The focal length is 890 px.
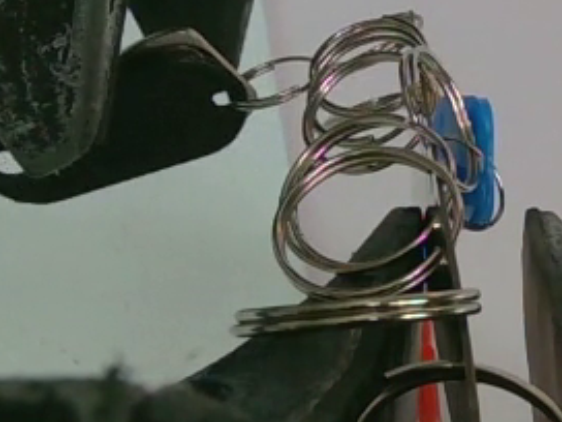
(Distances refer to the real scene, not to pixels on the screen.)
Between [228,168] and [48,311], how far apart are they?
22.6cm

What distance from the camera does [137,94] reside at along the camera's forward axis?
18.6cm

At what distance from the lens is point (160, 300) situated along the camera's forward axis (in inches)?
25.21

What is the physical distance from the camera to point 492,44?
29.33 inches

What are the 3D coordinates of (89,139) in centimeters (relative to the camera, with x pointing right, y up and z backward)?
(-2.8, 1.1, -14.5)

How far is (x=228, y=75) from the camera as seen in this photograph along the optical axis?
0.620ft

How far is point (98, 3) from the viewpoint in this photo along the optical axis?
13.6 cm

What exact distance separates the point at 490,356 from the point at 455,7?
0.726 m

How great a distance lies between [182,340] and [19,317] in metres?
0.133

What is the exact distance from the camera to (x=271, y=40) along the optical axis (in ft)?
2.875

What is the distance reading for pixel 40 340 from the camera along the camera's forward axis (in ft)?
1.806

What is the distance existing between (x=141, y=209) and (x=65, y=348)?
0.400 feet

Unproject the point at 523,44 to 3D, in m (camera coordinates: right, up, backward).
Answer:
(0.206, 0.141, -0.730)

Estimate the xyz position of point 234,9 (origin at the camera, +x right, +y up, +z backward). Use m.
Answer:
(-0.009, 0.043, -0.191)

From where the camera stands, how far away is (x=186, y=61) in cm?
18.6

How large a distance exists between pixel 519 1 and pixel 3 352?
48.0 centimetres

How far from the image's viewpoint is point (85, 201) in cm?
60.8
